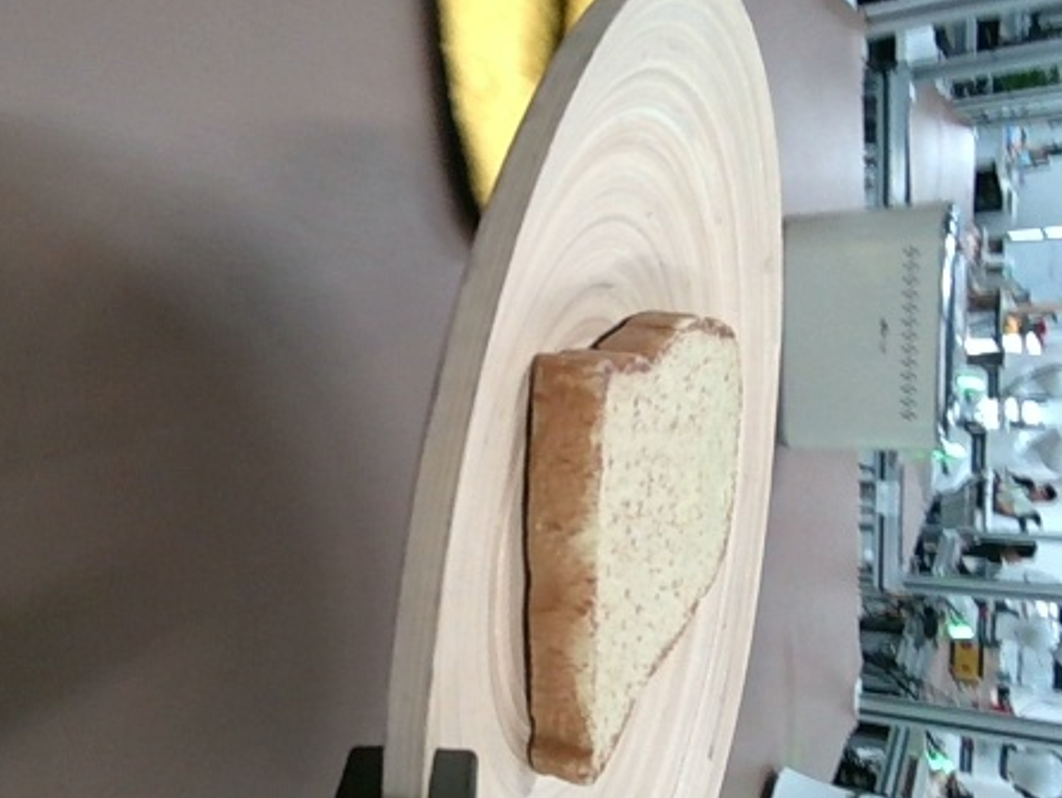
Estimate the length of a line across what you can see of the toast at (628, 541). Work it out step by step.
Physical span ≈ 12.1 cm
Endpoints: (619, 743), (639, 315)
Apparent span = sqrt((639 - 619)^2 + (743 - 315)^2) = 428 px
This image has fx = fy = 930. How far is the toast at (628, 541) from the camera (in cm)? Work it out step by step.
Depth = focal length * physical span / apparent span = 930 * 12.1 / 428 = 26.3 cm
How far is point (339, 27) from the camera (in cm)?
37.2
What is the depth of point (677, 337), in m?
0.256
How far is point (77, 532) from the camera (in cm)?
27.7
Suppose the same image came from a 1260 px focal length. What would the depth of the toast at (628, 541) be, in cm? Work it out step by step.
Depth = focal length * physical span / apparent span = 1260 * 12.1 / 428 = 35.6 cm
